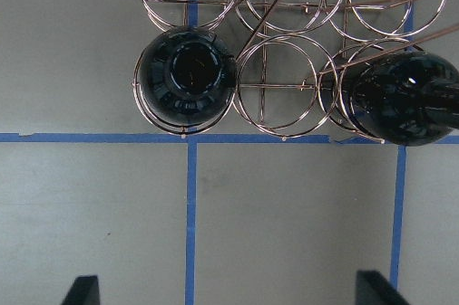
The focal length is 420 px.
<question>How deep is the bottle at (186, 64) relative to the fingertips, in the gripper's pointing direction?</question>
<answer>13.4cm</answer>
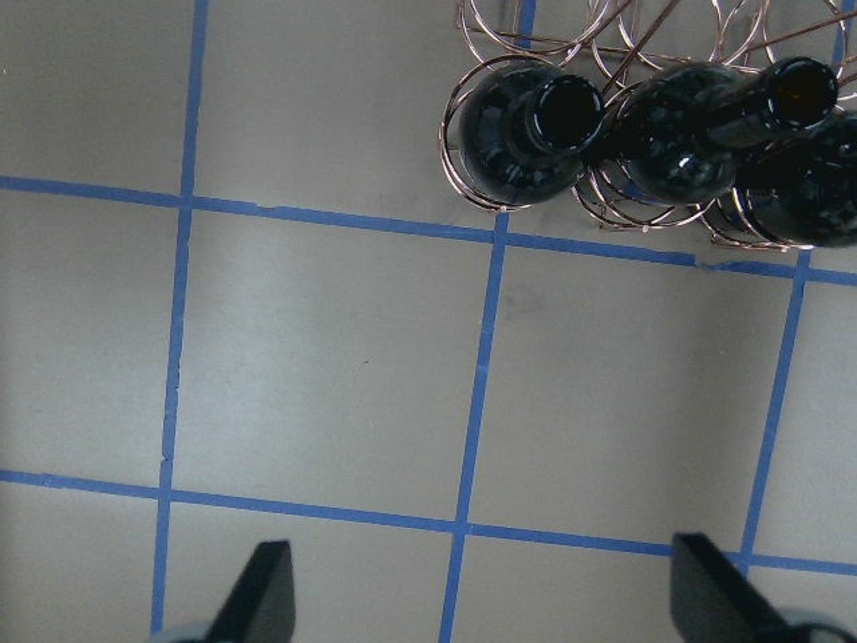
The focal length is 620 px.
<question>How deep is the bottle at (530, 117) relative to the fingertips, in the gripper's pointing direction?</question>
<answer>8.3cm</answer>
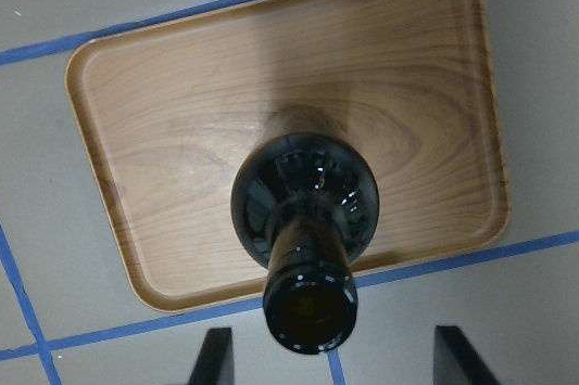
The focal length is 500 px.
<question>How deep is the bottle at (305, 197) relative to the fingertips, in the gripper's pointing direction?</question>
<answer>6.7cm</answer>
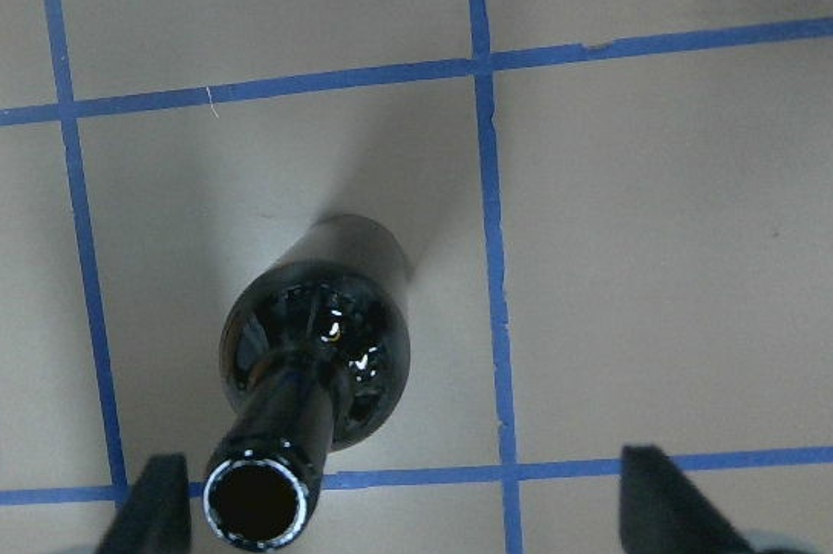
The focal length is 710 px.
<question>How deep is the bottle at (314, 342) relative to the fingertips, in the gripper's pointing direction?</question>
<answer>8.4cm</answer>
